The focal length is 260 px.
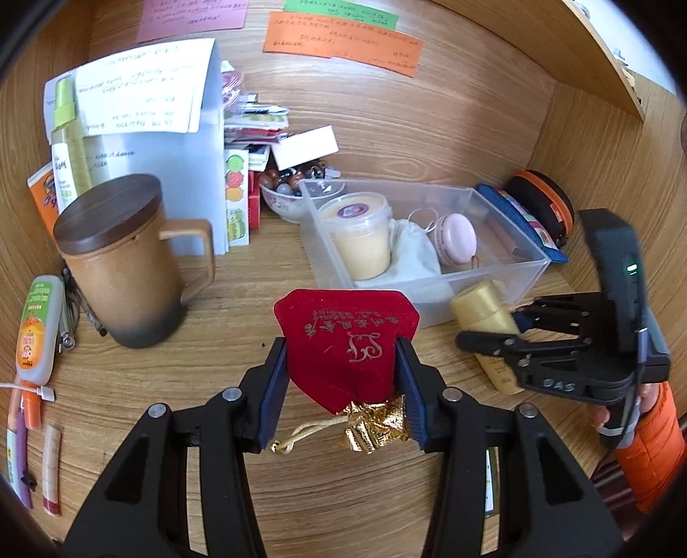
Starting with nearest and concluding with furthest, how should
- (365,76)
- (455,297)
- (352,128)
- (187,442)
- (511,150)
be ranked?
(187,442)
(455,297)
(365,76)
(352,128)
(511,150)

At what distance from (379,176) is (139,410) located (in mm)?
419

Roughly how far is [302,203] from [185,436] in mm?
249

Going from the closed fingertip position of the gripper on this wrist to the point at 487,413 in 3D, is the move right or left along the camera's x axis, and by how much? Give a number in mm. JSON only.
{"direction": "right", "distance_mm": 47}

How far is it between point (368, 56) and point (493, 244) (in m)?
0.305

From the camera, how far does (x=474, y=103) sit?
1.062 ft

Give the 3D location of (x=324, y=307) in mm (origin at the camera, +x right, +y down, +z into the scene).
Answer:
(-9, 14, 121)

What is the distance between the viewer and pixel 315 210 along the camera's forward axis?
215mm

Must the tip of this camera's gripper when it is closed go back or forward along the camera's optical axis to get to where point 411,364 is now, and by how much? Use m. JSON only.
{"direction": "back", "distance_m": 0.036}

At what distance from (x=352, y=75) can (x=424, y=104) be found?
4.71 inches

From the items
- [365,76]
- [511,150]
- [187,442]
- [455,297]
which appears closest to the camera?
[187,442]

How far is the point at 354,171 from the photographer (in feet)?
1.230

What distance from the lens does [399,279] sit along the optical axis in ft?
0.743

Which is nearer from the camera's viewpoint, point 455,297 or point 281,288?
point 455,297

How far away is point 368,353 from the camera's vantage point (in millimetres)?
103

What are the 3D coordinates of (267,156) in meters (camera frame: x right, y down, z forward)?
(-0.078, -0.125, 0.243)

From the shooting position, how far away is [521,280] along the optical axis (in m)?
0.243

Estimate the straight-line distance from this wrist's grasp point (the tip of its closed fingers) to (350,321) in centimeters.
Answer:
2.3

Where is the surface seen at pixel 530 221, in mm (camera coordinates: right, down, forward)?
(308, -93, 347)

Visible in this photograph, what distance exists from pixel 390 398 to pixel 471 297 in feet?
0.391

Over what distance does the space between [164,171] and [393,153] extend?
316 millimetres

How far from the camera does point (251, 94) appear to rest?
0.741ft

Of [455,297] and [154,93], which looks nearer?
[154,93]

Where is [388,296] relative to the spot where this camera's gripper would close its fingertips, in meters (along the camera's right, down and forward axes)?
(0.023, -0.025, 0.002)

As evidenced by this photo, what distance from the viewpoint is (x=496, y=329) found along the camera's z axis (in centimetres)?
17.9

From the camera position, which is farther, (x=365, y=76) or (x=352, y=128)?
(x=352, y=128)

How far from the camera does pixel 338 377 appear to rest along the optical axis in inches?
4.04
